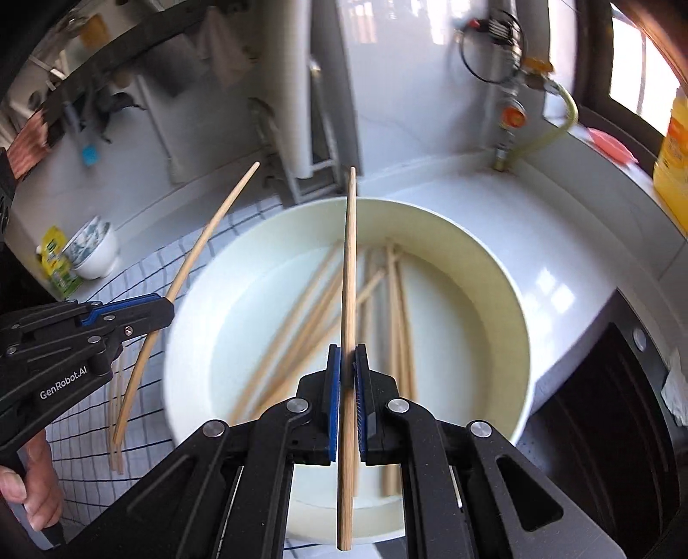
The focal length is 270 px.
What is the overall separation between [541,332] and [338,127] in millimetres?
364

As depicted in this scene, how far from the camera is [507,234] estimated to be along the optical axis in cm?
31.2

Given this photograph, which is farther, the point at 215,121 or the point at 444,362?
the point at 215,121

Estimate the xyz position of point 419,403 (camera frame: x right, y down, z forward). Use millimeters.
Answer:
(59, 86, 190)

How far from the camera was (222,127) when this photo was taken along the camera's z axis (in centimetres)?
41.2

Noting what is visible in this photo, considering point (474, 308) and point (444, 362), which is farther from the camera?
point (474, 308)

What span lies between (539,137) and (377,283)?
36.3 cm

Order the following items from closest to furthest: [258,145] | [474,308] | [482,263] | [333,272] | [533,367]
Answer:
[533,367], [482,263], [474,308], [333,272], [258,145]

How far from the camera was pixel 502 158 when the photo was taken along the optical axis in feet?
1.20

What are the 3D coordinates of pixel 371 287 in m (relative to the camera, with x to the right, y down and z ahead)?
(0.024, -0.005, 0.250)

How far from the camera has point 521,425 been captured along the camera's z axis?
0.386 feet

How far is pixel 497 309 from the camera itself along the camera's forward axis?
19.5cm

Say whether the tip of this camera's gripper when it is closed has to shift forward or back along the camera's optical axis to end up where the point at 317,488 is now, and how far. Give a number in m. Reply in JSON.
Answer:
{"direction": "forward", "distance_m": 0.029}

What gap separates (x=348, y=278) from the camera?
0.480 feet

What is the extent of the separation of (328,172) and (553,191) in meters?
0.39

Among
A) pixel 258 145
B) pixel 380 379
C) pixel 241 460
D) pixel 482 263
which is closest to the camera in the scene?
pixel 241 460

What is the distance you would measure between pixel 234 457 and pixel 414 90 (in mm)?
409

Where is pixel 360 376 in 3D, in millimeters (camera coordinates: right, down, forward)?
(6, 31, 94)

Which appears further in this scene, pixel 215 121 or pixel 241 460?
pixel 215 121

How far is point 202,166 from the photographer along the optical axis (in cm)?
45.5

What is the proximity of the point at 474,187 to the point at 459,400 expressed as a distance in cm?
35.0

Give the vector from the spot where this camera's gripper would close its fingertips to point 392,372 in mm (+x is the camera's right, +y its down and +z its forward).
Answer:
(36, 26, 72)

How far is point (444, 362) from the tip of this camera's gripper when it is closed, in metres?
0.11

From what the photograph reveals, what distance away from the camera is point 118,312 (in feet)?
0.33

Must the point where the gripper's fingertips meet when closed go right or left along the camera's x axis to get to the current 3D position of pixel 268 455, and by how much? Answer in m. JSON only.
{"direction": "left", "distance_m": 0.020}

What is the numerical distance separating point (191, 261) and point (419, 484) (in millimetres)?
175

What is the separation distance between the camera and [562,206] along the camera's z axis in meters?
0.32
